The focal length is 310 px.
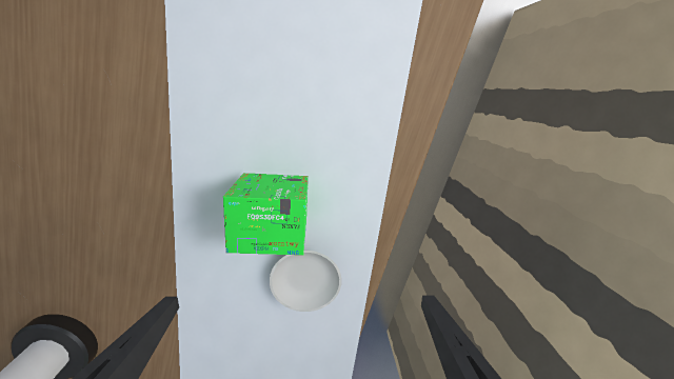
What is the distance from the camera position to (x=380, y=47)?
31.1 cm

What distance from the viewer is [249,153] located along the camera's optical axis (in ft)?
1.107

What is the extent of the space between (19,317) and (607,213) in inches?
33.48

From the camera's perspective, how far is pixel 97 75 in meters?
0.305

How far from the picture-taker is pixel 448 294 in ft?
2.851

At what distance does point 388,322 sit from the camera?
1.211 m

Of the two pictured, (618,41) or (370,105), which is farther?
(618,41)

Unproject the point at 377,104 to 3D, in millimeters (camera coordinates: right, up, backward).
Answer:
(44, 91, -329)

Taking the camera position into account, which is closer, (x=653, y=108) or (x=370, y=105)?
(x=370, y=105)

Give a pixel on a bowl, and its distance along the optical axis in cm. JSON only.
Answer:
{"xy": [305, 281], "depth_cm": 38.9}

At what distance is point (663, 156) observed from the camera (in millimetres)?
432

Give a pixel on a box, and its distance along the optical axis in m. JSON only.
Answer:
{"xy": [265, 214], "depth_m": 0.276}

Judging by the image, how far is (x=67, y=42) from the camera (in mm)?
294

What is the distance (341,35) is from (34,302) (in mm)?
489

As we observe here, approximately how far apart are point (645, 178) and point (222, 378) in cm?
67.9

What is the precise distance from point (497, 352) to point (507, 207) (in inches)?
12.37

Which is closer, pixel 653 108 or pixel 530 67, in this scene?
pixel 653 108

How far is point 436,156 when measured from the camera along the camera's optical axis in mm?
1005

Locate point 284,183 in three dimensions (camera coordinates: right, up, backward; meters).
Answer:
(-0.054, 0.006, -0.316)
